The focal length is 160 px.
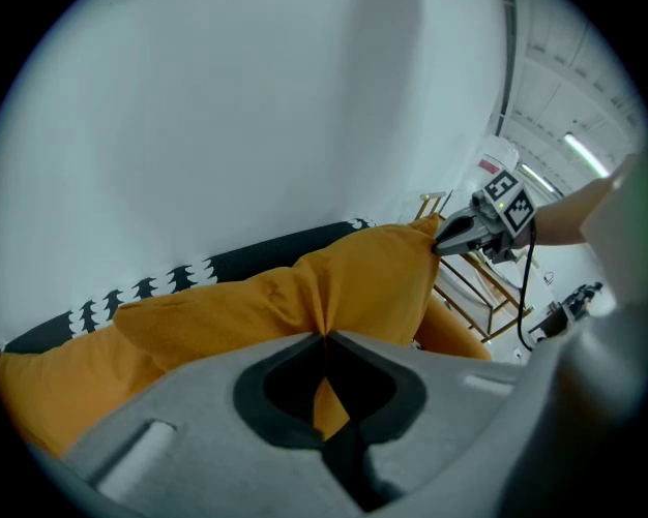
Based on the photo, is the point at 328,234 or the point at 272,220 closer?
the point at 272,220

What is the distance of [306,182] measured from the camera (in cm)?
30.0

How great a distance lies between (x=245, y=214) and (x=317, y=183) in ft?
0.530

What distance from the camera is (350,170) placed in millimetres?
347

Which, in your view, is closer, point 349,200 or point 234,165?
point 234,165

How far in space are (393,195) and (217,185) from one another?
580mm

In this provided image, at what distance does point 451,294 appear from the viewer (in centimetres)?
68.1

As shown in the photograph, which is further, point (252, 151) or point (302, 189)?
point (302, 189)

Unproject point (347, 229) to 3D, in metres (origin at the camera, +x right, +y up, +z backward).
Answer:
(0.066, 0.085, -0.433)

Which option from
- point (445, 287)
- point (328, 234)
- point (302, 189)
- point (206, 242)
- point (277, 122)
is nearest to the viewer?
point (277, 122)

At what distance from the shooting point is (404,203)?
2.158 feet

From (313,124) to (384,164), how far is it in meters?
0.276

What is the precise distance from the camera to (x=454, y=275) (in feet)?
2.601

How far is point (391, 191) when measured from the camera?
0.526m

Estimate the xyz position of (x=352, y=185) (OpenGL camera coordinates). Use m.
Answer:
(0.074, 0.194, -0.384)

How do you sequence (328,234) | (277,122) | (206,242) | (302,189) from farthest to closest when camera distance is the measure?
(328,234), (302,189), (206,242), (277,122)

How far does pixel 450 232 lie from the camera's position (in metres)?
0.252

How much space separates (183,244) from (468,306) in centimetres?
114.1

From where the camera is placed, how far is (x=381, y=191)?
0.484m

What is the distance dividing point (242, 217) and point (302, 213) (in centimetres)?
13.2

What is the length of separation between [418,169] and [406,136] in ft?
0.766

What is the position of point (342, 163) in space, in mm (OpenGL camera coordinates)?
(41, 217, -321)

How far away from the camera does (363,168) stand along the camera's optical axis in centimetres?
36.9
